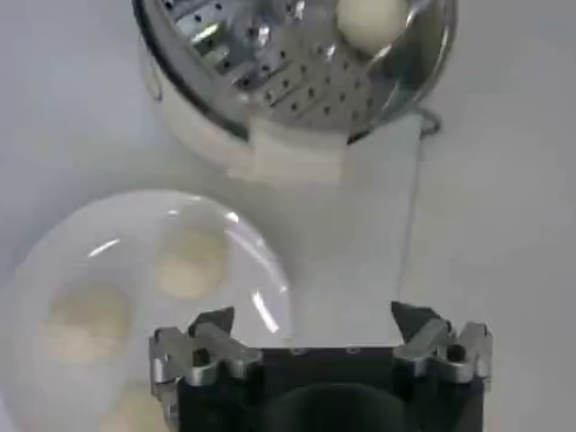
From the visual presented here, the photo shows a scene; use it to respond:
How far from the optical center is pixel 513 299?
0.598 metres

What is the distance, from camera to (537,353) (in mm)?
604

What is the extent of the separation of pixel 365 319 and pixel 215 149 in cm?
31.2

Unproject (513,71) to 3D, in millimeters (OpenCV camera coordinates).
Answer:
(404, -259, 672)

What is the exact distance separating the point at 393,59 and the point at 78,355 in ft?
1.495

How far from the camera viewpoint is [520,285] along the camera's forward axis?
0.606 m

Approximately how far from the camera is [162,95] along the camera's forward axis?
16.14 inches

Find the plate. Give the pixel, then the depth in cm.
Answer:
[61, 294], 40.7 cm

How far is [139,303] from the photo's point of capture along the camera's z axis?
0.436m

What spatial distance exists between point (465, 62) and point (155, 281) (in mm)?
594

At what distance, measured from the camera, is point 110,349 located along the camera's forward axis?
42.1 cm

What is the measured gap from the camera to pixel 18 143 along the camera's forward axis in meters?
0.416

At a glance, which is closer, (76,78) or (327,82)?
(327,82)

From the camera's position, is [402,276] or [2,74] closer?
[2,74]

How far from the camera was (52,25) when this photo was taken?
439mm

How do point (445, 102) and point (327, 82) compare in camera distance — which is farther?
point (445, 102)

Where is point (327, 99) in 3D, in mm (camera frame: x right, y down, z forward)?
(41, -119, 391)

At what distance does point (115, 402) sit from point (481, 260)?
1.766 ft
